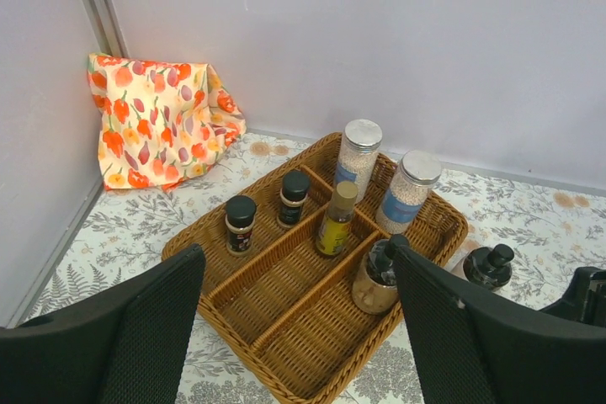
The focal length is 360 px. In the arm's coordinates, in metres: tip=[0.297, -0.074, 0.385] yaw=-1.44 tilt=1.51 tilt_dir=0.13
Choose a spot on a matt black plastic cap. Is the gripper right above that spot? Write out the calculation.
Matt black plastic cap: at (240, 206)
Where the gripper would land: (271, 391)
Error right in the image ≈ -0.057 m
Error up in the image ≈ 0.214 m
Image right, in the arm's axes = (cos(yaw), sin(yaw)) = (cos(-1.44), sin(-1.44)) = (0.130, -0.991)
Image up, in the arm's axes = (-sin(yaw), cos(yaw)) = (0.991, 0.130)
Move = error right × image right + error up × image up = -0.057 × (0.130, -0.991) + 0.214 × (0.991, 0.130) = (0.205, 0.084) m
New position = tip + move = (0.297, -0.074) + (0.205, 0.084) = (0.502, 0.010) m
Distance to move = √(0.205² + 0.084²) = 0.222 m
Lined up (within 0.02 m)? 0.222 ≥ 0.02, so no
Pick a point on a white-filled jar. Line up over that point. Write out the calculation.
White-filled jar: at (362, 136)
Where the gripper would land: (271, 391)
Error right in the image ≈ 0.109 m
Error up in the image ≈ 0.323 m
Image right, in the arm's axes = (cos(yaw), sin(yaw)) = (cos(-1.44), sin(-1.44)) = (0.130, -0.991)
Image up, in the arm's axes = (-sin(yaw), cos(yaw)) = (0.991, 0.130)
Move = error right × image right + error up × image up = 0.109 × (0.130, -0.991) + 0.323 × (0.991, 0.130) = (0.334, -0.066) m
New position = tip + move = (0.297, -0.074) + (0.334, -0.066) = (0.631, -0.140) m
Distance to move = √(0.334² + (-0.066)²) = 0.340 m
Lined up to begin with (within 0.02 m)? 0.340 ≥ 0.02, so no
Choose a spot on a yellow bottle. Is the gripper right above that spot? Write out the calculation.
Yellow bottle: at (334, 229)
Where the gripper would land: (271, 391)
Error right in the image ≈ 0.075 m
Error up in the image ≈ 0.202 m
Image right, in the arm's axes = (cos(yaw), sin(yaw)) = (cos(-1.44), sin(-1.44)) = (0.130, -0.991)
Image up, in the arm's axes = (-sin(yaw), cos(yaw)) = (0.991, 0.130)
Move = error right × image right + error up × image up = 0.075 × (0.130, -0.991) + 0.202 × (0.991, 0.130) = (0.210, -0.048) m
New position = tip + move = (0.297, -0.074) + (0.210, -0.048) = (0.507, -0.122) m
Distance to move = √(0.210² + (-0.048)²) = 0.215 m
Lined up (within 0.02 m)? 0.215 ≥ 0.02, so no
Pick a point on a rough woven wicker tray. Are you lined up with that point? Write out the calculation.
Rough woven wicker tray: at (310, 341)
Where the gripper would land: (271, 391)
Error right in the image ≈ 0.050 m
Error up in the image ≈ 0.072 m
Image right, in the arm's axes = (cos(yaw), sin(yaw)) = (cos(-1.44), sin(-1.44)) = (0.130, -0.991)
Image up, in the arm's axes = (-sin(yaw), cos(yaw)) = (0.991, 0.130)
Move = error right × image right + error up × image up = 0.050 × (0.130, -0.991) + 0.072 × (0.991, 0.130) = (0.078, -0.040) m
New position = tip + move = (0.297, -0.074) + (0.078, -0.040) = (0.375, -0.114) m
Distance to move = √(0.078² + (-0.040)²) = 0.088 m
Lined up (within 0.02 m)? 0.088 ≥ 0.02, so no
